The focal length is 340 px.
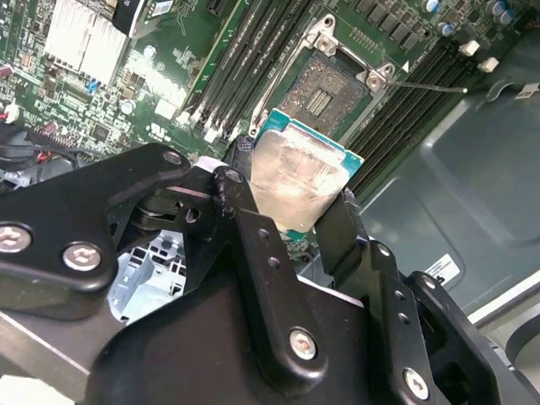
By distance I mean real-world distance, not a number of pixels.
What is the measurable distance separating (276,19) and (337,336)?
0.676 ft

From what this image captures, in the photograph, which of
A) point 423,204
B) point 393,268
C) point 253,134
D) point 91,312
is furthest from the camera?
point 253,134

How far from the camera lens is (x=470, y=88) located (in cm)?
24.7

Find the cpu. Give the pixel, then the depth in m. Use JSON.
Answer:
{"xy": [299, 181], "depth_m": 0.143}

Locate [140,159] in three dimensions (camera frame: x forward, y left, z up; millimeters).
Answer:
(94, 36, 12)

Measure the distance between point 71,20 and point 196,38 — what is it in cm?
7.9

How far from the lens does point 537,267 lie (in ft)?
0.492

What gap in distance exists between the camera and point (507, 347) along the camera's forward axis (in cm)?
31.1

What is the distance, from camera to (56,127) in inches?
10.29

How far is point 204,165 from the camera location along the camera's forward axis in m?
0.119

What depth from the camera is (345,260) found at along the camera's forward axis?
12.6cm

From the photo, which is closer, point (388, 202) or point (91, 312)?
point (91, 312)

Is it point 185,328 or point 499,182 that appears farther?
point 499,182

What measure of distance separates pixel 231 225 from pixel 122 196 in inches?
1.09

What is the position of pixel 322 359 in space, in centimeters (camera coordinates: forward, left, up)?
(6.1, -1.0, -2.9)

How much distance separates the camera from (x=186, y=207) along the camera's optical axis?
10.4cm

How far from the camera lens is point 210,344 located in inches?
2.39
